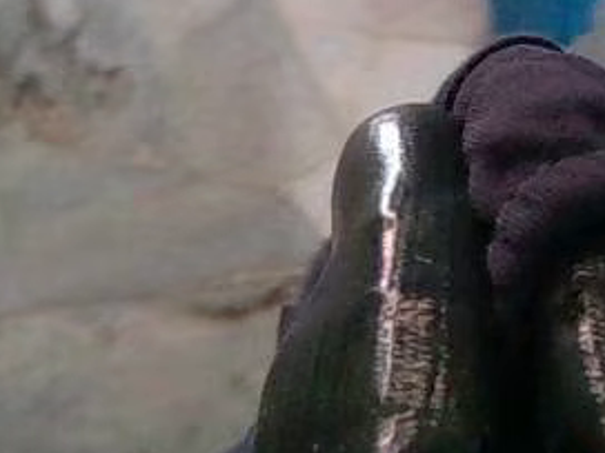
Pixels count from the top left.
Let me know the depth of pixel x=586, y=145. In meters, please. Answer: Approximately 0.071 meters
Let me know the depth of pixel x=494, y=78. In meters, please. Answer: Approximately 0.084 meters
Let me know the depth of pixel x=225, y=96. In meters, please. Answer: Approximately 0.848 meters
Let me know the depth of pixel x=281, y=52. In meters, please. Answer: Approximately 0.859 meters
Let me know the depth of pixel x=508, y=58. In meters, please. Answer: Approximately 0.088 meters
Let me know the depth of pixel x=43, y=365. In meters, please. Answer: Approximately 0.777 meters
